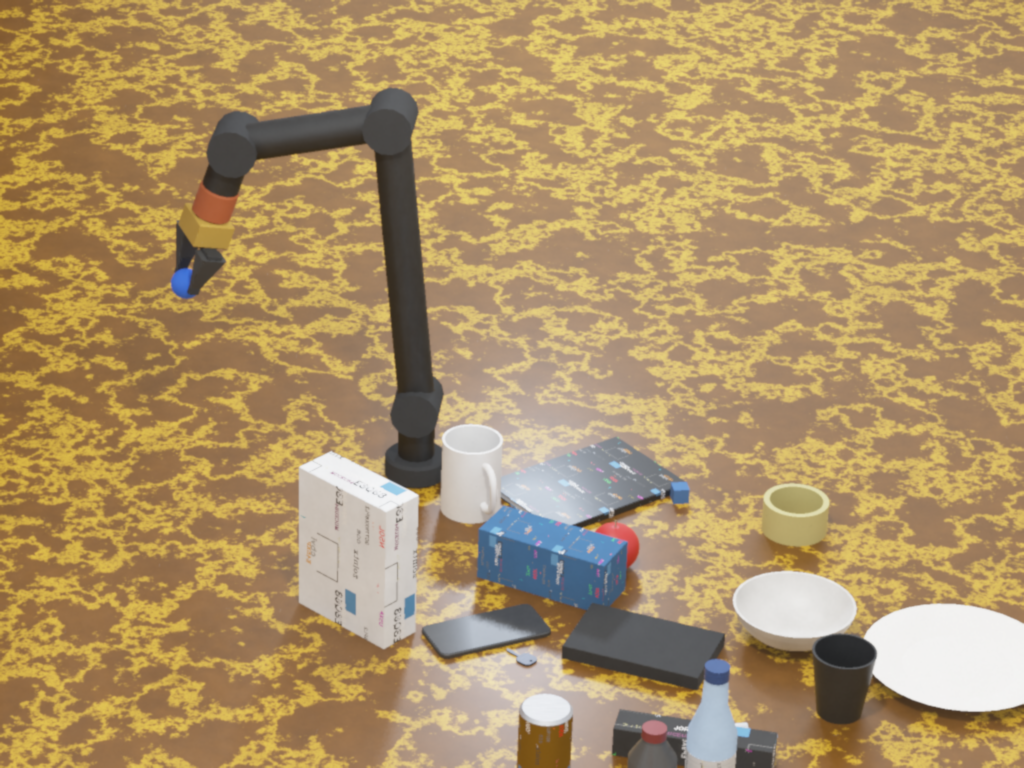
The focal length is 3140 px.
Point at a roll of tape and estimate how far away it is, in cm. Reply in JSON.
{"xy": [795, 514], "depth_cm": 438.6}
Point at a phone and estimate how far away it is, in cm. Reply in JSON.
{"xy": [486, 631], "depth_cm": 416.8}
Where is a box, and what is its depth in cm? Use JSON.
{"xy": [551, 558], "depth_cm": 422.8}
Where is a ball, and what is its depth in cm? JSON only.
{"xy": [181, 283], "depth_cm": 441.2}
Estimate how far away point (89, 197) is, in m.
5.332
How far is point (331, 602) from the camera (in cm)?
418.0
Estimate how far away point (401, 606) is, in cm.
413.3
